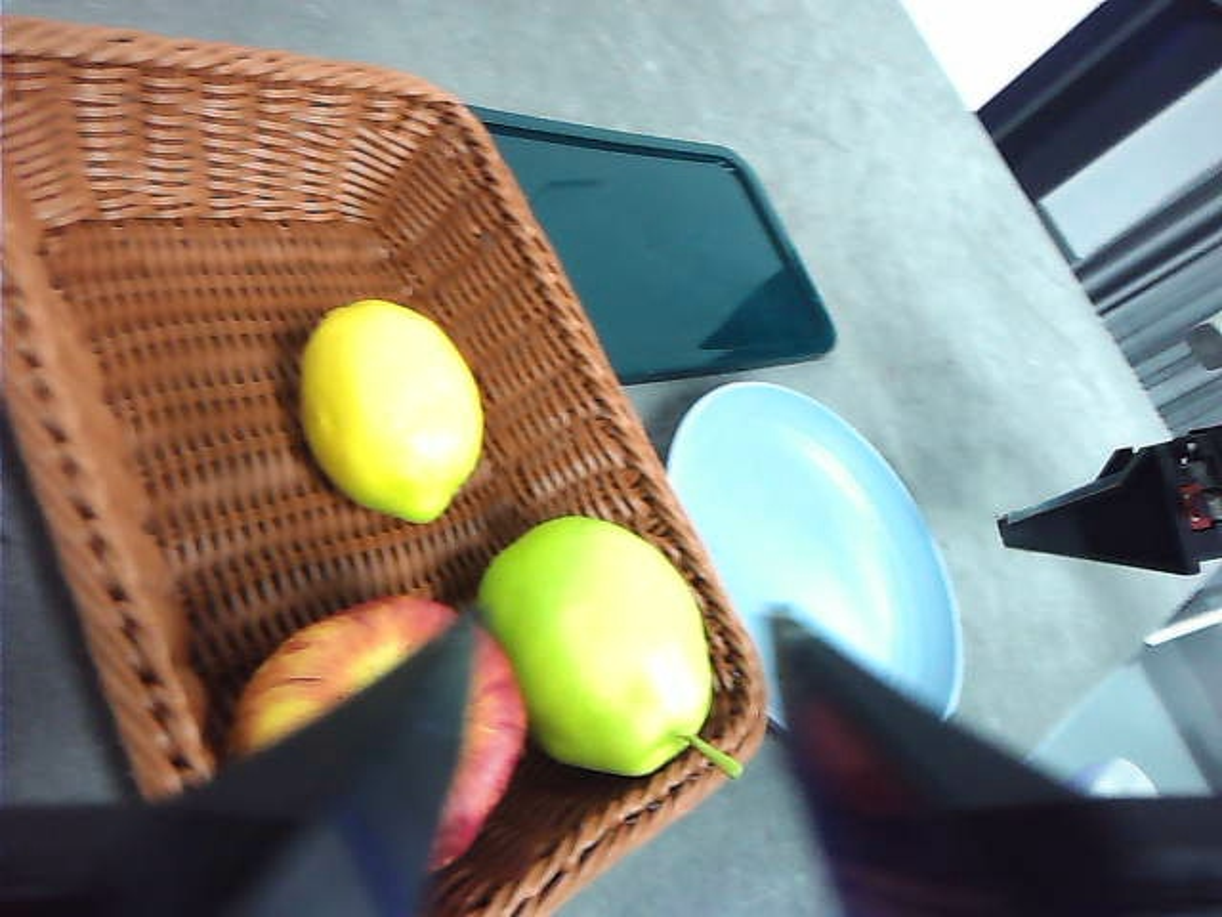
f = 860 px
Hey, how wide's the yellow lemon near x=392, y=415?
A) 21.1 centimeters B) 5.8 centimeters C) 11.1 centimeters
B
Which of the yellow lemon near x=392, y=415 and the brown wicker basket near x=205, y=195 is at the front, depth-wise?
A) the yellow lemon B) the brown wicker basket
A
